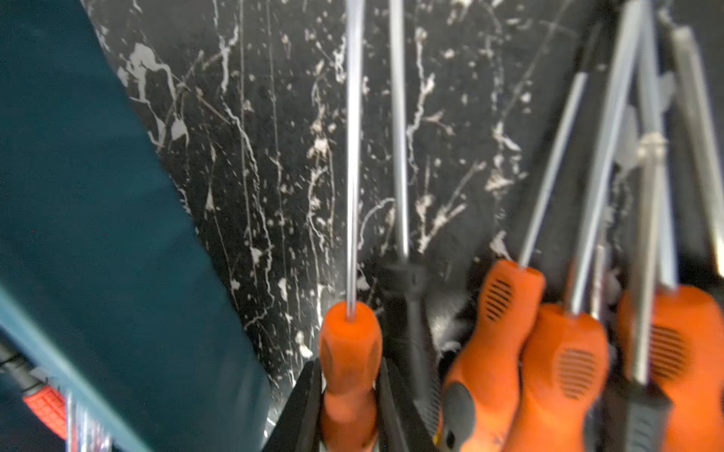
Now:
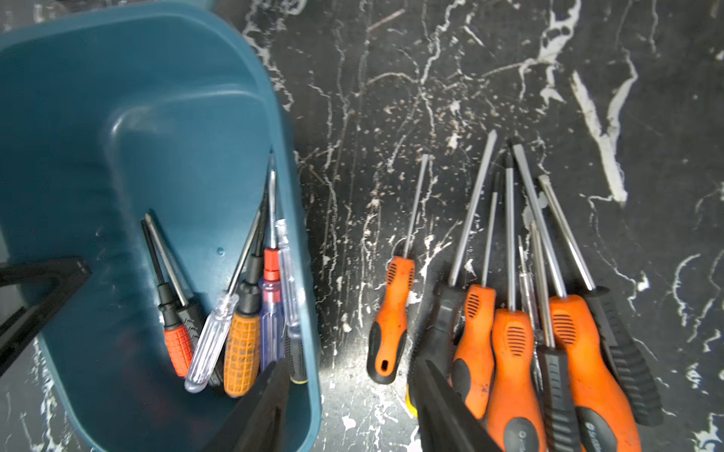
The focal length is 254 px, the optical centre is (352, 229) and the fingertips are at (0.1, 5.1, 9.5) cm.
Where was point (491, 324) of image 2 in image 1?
[527, 333]
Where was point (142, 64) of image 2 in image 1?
out of view
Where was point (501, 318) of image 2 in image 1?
[551, 330]
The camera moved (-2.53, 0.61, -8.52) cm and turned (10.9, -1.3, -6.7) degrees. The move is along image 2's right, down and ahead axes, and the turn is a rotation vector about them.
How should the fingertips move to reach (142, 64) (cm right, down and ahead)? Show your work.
In image 1: out of view, so can't triangulate
Depth by eye ≈ 15.8 cm
Right of the camera ≈ -13.1 cm
Down from the camera ≈ -9.6 cm
From the fingertips = (right, down, depth) - fingertips = (-13.1, -9.6, 15.8) - (0.1, 5.1, 9.5) = (-13.2, -14.7, 6.3) cm
Between the fingers? no
